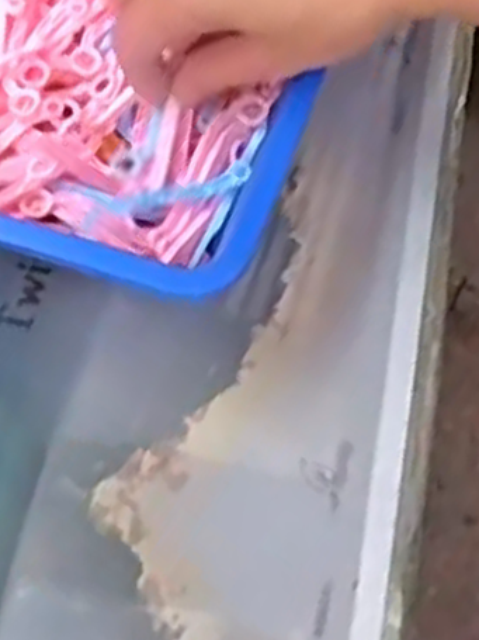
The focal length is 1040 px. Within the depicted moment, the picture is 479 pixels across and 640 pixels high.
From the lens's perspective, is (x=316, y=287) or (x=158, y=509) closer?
(x=158, y=509)

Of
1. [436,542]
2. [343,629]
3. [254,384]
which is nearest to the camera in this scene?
[343,629]

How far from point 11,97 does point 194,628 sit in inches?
8.55

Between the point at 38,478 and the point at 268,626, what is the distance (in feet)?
0.324

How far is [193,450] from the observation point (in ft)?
1.261

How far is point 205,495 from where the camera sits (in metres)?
0.377

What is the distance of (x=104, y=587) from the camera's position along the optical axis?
0.360 m

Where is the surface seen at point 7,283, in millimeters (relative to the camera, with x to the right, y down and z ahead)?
(-93, -15, 415)

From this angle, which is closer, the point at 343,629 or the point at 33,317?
the point at 343,629

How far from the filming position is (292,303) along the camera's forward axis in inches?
16.34

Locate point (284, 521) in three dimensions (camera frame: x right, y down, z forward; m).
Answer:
(0.015, 0.070, 0.374)

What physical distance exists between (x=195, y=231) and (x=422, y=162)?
10.8cm

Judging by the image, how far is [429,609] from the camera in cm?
103.5

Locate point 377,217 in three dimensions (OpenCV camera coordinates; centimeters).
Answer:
(5.8, -4.4, 44.0)

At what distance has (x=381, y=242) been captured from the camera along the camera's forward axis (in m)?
0.432

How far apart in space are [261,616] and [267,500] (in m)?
0.040

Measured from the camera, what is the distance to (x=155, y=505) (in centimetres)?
37.4

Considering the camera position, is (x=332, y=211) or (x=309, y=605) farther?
(x=332, y=211)

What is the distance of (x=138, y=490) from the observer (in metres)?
0.375

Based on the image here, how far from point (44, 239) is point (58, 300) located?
6.6cm

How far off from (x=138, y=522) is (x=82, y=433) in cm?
4.3

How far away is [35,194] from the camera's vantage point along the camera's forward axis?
0.418 m

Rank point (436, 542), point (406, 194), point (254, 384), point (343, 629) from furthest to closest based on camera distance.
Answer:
point (436, 542)
point (406, 194)
point (254, 384)
point (343, 629)
